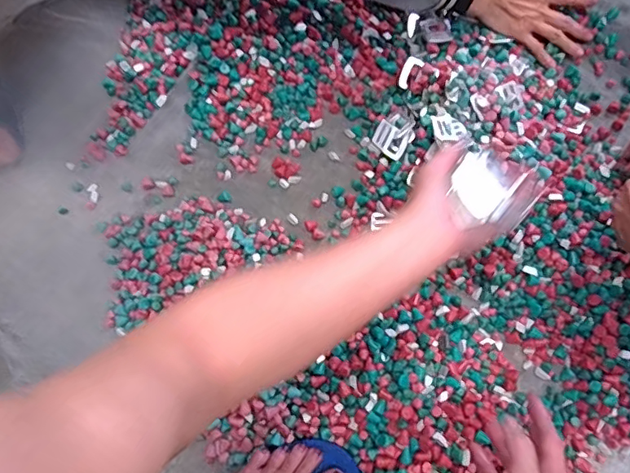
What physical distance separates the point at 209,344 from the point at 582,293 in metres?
0.433

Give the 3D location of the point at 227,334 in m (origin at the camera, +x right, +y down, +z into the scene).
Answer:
(-0.057, 0.065, 0.355)

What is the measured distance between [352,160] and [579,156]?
284 millimetres

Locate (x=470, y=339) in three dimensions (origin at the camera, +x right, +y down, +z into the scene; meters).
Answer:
(0.182, 0.120, 0.599)

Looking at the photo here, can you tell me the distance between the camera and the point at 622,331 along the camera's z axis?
55.9cm

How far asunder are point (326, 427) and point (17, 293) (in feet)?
1.368

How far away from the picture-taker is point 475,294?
0.616 meters

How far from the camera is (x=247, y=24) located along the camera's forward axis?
69.5 centimetres

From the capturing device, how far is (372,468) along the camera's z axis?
0.566 m

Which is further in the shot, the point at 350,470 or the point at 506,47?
the point at 506,47

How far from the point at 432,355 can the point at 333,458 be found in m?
0.157

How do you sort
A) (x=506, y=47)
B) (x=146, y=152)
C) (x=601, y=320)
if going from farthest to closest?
(x=146, y=152), (x=506, y=47), (x=601, y=320)

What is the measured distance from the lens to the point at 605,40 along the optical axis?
26.75 inches

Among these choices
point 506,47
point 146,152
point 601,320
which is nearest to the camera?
point 601,320

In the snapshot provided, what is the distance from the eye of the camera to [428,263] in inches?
16.40

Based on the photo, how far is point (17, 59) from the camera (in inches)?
28.59

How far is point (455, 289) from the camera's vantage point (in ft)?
2.040

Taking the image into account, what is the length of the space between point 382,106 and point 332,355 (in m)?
0.321

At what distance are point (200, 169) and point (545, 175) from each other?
0.433 metres

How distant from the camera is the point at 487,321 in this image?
0.605m

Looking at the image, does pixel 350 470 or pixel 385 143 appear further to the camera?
pixel 385 143

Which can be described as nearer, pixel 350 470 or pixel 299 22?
pixel 350 470

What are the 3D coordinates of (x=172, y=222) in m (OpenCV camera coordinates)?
(-0.176, -0.018, 0.681)
